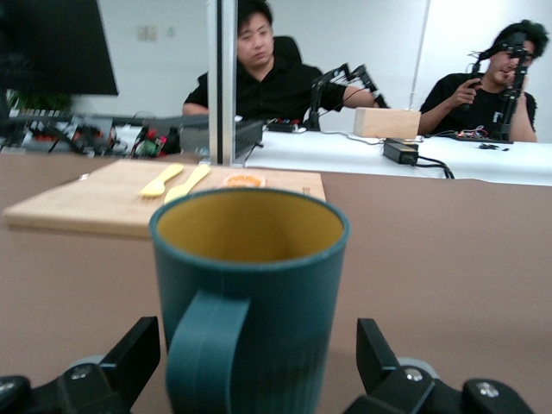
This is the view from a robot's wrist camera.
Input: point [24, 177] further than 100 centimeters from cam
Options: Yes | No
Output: No
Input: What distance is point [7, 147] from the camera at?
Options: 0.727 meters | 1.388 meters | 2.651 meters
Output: 0.727 meters
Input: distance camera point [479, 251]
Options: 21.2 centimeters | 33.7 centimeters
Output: 33.7 centimeters
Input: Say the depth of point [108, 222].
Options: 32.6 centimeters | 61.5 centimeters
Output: 32.6 centimeters
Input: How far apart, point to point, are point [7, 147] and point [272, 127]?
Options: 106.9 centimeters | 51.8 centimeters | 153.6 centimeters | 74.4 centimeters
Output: 74.4 centimeters
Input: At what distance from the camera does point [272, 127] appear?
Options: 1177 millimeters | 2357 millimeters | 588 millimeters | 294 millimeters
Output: 1177 millimeters
